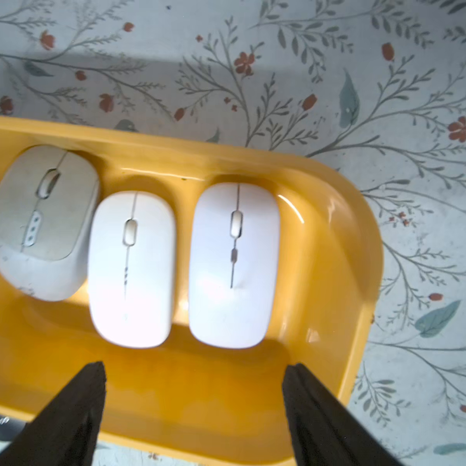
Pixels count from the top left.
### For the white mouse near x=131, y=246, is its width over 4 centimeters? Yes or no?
yes

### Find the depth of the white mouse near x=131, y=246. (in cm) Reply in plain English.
The white mouse near x=131, y=246 has a depth from the camera of 17.1 centimeters.

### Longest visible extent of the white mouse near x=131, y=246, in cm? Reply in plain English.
The length of the white mouse near x=131, y=246 is about 10.3 centimeters.

